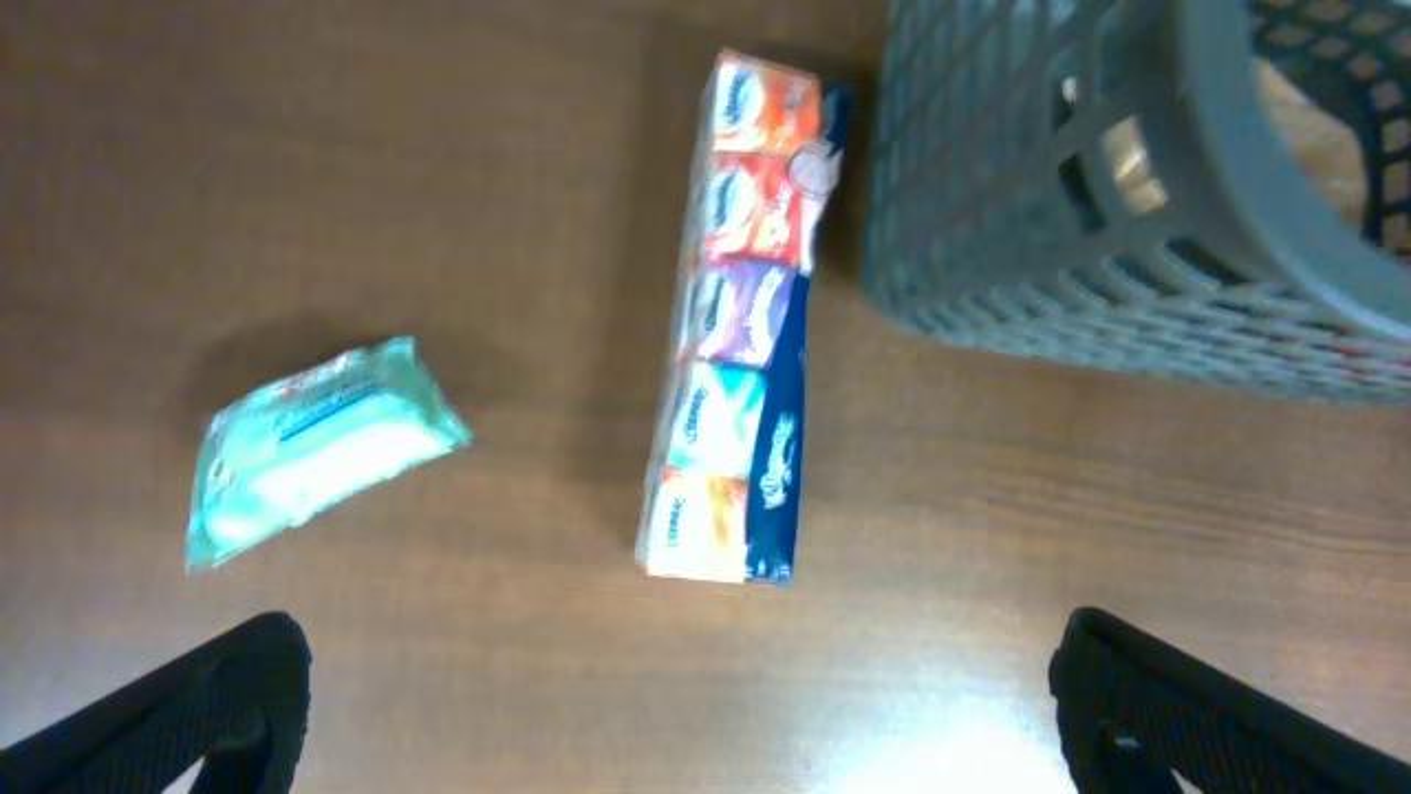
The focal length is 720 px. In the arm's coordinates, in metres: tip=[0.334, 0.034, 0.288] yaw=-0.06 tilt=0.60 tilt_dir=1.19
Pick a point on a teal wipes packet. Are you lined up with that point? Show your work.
Teal wipes packet: at (356, 420)
Going straight down, the gripper lands at: (587, 517)
Offset right in the picture ≈ -0.107 m
Offset up in the picture ≈ 0.047 m
Picture right, in the arm's axes = (cos(yaw), sin(yaw)) = (cos(-0.06), sin(-0.06)) = (0.998, -0.060)
Picture up, in the arm's axes = (-sin(yaw), cos(yaw)) = (0.060, 0.998)
Move = offset right × picture right + offset up × picture up = -0.107 × (0.998, -0.060) + 0.047 × (0.060, 0.998) = (-0.104, 0.053) m
Target = tip + move = (0.334, 0.034) + (-0.104, 0.053) = (0.230, 0.087) m
Length of the move = √((-0.104)² + 0.053²) = 0.117 m
Lined up (within 0.02 m)? 0.117 ≥ 0.02, so no
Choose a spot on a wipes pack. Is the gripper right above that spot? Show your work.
Wipes pack: at (717, 532)
Going straight down, the gripper lands at: (587, 517)
Offset right in the picture ≈ 0.058 m
Offset up in the picture ≈ -0.005 m
Picture right, in the arm's axes = (cos(yaw), sin(yaw)) = (cos(-0.06), sin(-0.06)) = (0.998, -0.060)
Picture up, in the arm's axes = (-sin(yaw), cos(yaw)) = (0.060, 0.998)
Move = offset right × picture right + offset up × picture up = 0.058 × (0.998, -0.060) + (-0.005) × (0.060, 0.998) = (0.058, -0.008) m
Target = tip + move = (0.334, 0.034) + (0.058, -0.008) = (0.392, 0.026) m
Length of the move = √(0.058² + (-0.008)²) = 0.059 m
Lined up (within 0.02 m)? 0.059 ≥ 0.02, so no
